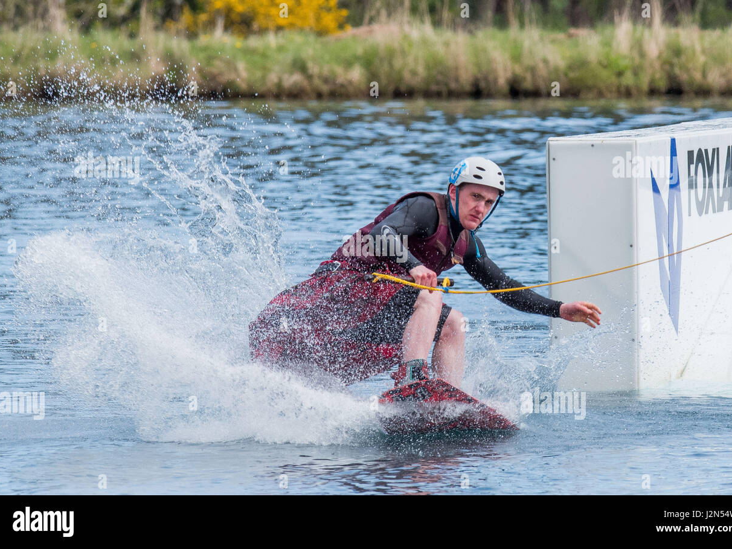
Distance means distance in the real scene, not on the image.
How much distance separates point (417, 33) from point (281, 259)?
20.8m

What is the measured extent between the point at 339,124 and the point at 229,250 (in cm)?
1196

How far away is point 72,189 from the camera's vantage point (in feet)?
59.2

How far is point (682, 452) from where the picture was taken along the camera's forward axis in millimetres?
6757

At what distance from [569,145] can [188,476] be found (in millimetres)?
3179

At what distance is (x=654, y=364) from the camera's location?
26.4 feet

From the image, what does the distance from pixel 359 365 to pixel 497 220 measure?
843 centimetres

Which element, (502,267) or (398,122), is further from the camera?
(398,122)

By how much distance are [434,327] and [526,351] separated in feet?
7.89

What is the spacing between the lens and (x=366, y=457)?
671cm

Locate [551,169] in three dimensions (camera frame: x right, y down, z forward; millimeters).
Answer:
(1166, -660, 7882)

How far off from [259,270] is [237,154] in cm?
1265

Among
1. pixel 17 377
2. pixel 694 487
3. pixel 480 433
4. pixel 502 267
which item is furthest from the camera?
pixel 502 267

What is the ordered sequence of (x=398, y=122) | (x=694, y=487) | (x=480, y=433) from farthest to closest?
(x=398, y=122) > (x=480, y=433) > (x=694, y=487)

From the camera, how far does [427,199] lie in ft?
23.4

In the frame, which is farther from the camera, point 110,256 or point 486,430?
point 110,256

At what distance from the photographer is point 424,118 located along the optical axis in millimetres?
25039

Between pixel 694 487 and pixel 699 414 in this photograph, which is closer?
pixel 694 487

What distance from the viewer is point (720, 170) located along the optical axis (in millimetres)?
8389

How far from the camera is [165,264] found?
9.28m

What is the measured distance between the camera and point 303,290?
7.39 m

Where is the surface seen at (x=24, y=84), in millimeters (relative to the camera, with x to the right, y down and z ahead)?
(-7536, -4198, 27789)

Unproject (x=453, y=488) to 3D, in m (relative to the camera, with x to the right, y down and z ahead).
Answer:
(0.42, 1.04, 6.10)
